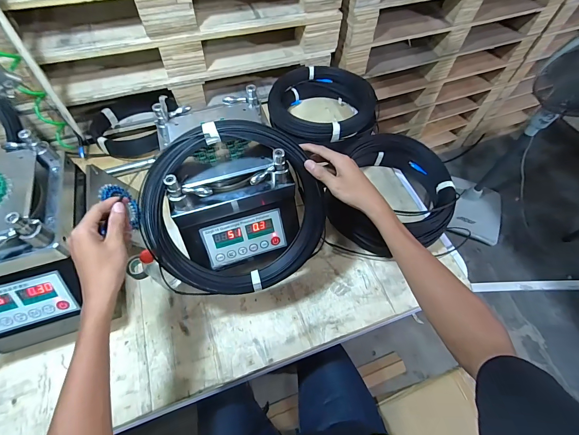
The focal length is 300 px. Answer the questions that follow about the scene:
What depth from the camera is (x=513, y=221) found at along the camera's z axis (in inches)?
60.22

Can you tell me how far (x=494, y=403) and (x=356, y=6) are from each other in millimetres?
1052

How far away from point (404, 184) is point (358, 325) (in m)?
0.414

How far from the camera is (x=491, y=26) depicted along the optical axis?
1219mm

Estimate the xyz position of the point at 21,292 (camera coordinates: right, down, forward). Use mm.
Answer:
(-446, 124, 498)

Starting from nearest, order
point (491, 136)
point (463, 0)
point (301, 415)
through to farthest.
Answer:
point (301, 415) → point (463, 0) → point (491, 136)

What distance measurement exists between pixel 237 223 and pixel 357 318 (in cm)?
32.8

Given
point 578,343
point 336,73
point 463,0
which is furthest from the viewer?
point 578,343

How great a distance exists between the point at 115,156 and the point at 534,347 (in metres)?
1.757

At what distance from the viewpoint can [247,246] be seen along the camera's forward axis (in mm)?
581

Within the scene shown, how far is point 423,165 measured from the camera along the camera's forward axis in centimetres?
78.2

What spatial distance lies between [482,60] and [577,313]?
1.209 meters

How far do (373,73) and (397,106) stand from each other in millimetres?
282

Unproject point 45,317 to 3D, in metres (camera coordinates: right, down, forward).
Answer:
(-0.425, 0.174, 0.520)

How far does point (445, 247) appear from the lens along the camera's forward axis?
72.1 cm

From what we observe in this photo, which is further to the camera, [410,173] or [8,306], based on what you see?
[410,173]

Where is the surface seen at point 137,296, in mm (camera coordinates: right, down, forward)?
(-332, 173, 655)

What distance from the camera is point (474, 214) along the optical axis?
1.537m

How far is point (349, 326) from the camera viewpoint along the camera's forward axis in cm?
63.2

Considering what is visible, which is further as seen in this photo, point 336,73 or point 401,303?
point 336,73

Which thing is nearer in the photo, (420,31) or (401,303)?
(401,303)

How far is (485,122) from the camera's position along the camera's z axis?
170.1cm

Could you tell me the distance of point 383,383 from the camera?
1216 mm
